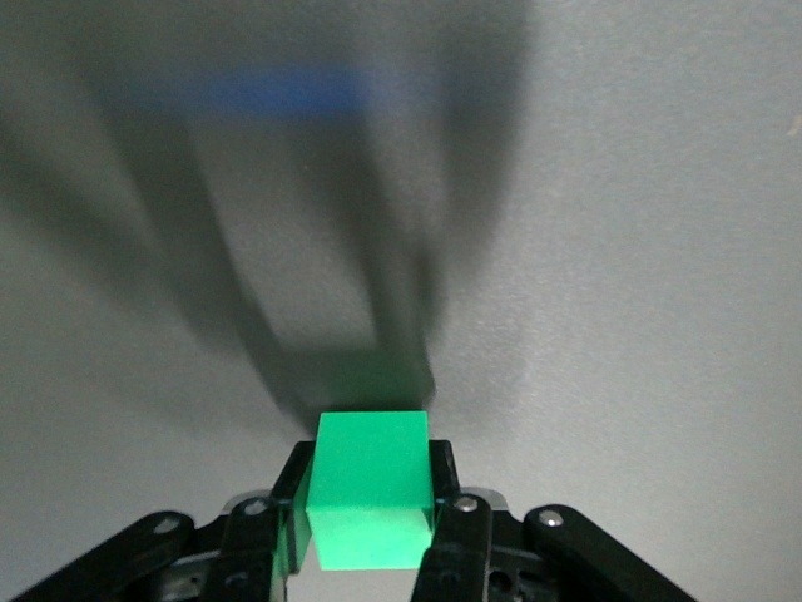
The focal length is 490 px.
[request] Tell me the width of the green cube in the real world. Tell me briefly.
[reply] The green cube measures 3.3 centimetres across.
